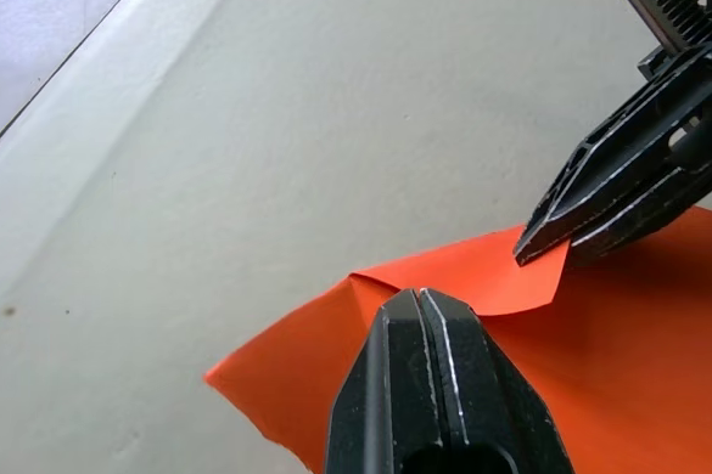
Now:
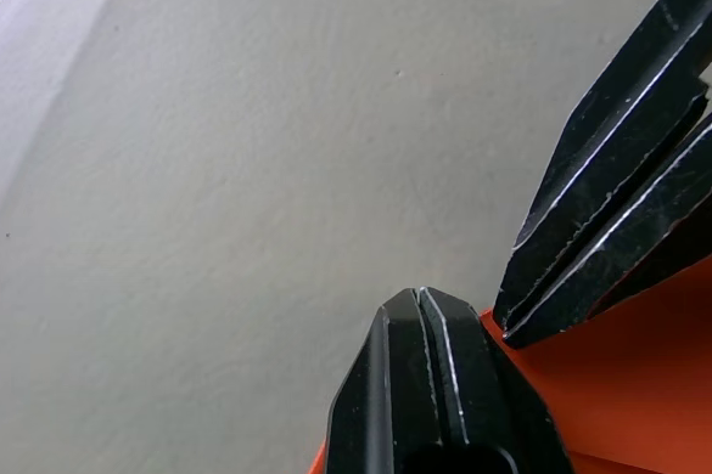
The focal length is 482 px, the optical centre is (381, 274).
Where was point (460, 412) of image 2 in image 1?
on the gripper
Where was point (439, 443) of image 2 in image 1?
on the gripper
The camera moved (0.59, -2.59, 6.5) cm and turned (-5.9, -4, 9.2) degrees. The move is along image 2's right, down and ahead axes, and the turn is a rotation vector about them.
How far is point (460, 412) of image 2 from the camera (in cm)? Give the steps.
In image 1: it moves with the camera, so can't triangulate
Depth by eye: about 6.0 cm
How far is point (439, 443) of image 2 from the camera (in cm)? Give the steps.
In image 1: it moves with the camera, so can't triangulate
Depth by eye: about 5.7 cm
